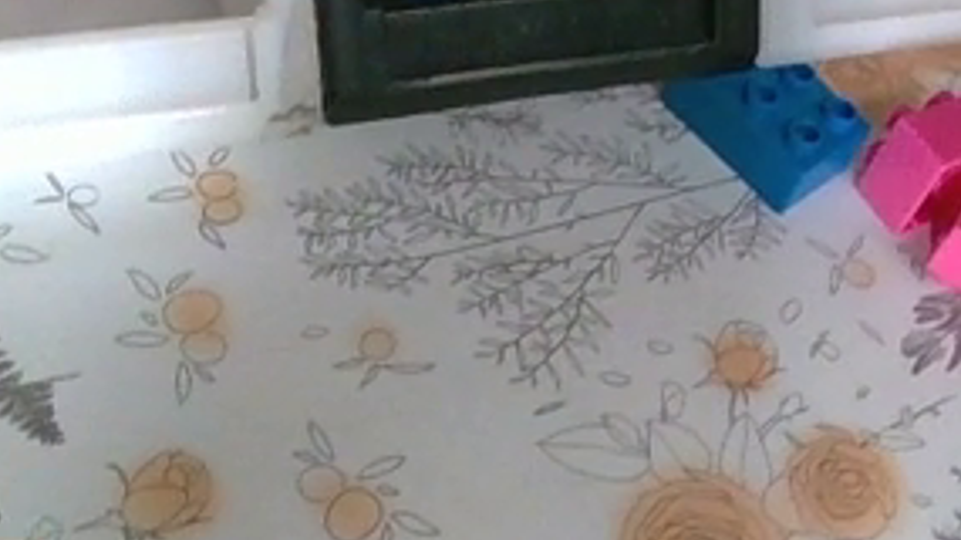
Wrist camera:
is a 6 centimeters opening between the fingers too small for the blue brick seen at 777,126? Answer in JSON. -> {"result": false}
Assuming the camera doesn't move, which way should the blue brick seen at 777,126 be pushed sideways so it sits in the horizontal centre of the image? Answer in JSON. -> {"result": "left"}
